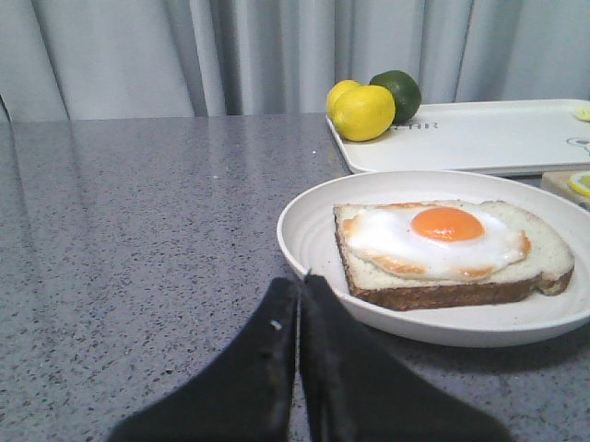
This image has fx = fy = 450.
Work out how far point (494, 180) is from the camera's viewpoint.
346 mm
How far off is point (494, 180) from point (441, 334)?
188 mm
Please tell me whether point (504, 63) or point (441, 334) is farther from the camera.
point (504, 63)
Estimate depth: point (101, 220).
366 mm
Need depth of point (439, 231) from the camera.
274 mm
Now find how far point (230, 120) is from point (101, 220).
321 mm
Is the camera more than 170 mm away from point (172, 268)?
yep
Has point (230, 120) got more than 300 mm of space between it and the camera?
yep
